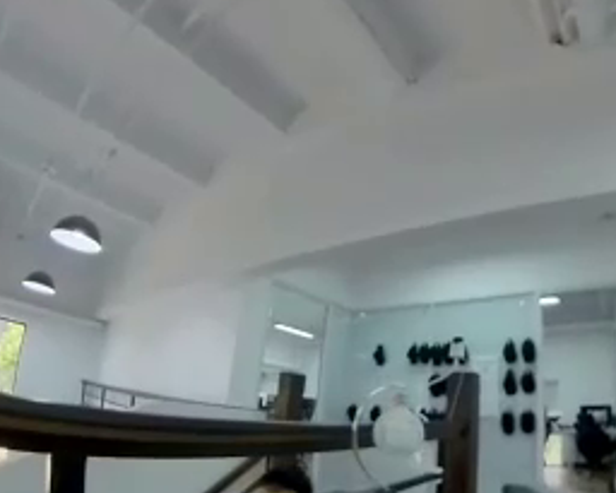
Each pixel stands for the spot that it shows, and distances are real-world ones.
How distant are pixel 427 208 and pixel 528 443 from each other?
8.880 ft

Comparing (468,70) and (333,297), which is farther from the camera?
(333,297)

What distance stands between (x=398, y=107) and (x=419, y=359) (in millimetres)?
2761

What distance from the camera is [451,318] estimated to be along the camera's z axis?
3922 millimetres

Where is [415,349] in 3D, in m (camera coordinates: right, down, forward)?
(1.223, 1.217, 4.035)

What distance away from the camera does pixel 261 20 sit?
3.034 m

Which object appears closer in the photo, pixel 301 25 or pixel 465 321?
pixel 301 25

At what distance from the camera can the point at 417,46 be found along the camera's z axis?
287.5 cm

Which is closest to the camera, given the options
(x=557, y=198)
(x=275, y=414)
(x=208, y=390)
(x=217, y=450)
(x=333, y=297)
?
(x=217, y=450)

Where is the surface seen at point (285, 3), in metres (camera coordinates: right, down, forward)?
(-0.283, -1.935, 2.834)

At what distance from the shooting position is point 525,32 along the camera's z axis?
2355 millimetres

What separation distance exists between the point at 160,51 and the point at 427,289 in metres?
3.663

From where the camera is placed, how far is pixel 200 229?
4458 mm

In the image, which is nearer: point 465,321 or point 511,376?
point 511,376

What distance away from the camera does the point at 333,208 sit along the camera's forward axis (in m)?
2.960

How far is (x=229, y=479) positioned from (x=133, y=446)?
1.972 meters

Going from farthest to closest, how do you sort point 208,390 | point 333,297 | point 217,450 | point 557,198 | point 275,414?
point 333,297 > point 208,390 > point 275,414 > point 557,198 > point 217,450

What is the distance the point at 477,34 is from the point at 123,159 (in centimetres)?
402.6

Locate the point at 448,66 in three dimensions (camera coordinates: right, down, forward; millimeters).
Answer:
(1064, -1549, 2795)

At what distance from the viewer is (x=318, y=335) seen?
4.691m

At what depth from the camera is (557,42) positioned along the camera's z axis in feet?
6.885

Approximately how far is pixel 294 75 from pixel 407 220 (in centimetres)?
203.3

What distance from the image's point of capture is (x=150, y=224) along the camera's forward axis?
5.473 m
